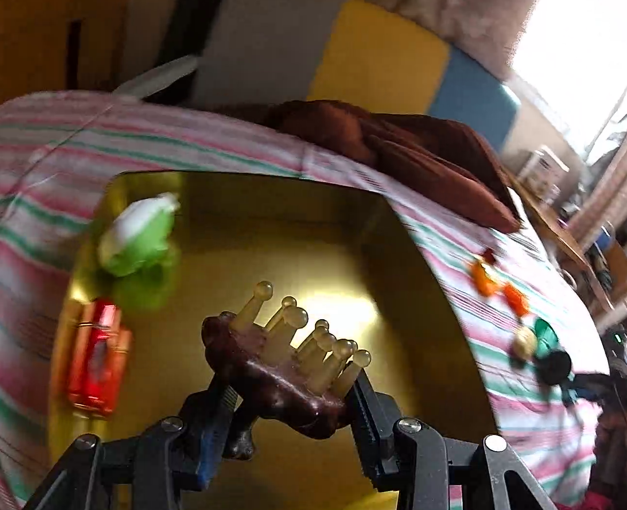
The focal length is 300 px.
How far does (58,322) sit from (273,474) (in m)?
0.191

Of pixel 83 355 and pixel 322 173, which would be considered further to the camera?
pixel 322 173

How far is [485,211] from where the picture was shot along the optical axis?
0.506 metres

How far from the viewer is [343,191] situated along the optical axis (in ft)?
0.996

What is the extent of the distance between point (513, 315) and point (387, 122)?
49.4 centimetres

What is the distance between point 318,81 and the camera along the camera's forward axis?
0.841 metres

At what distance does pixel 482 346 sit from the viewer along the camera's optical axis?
0.995ft

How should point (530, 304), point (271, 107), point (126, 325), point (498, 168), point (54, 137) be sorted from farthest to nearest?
point (271, 107), point (498, 168), point (530, 304), point (54, 137), point (126, 325)

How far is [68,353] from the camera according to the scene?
0.123m

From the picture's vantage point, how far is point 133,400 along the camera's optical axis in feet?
0.488

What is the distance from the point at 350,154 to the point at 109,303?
425 millimetres

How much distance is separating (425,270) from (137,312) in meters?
0.241

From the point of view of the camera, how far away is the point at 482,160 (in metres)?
0.582

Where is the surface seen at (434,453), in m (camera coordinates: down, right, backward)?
(0.048, 0.032, -0.058)

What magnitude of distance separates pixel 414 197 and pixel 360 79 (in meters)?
0.587

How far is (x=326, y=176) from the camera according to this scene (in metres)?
0.407

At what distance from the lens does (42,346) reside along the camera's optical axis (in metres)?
0.141

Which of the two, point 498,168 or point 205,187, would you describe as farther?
point 498,168

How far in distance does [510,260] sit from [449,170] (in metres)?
0.220

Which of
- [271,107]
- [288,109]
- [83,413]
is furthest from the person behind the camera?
[271,107]

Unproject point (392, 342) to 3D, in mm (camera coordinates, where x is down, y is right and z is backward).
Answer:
(76, 72, -252)

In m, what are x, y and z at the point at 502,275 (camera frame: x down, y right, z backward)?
(0.026, 0.339, -0.456)

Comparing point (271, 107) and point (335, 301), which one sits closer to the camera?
point (335, 301)
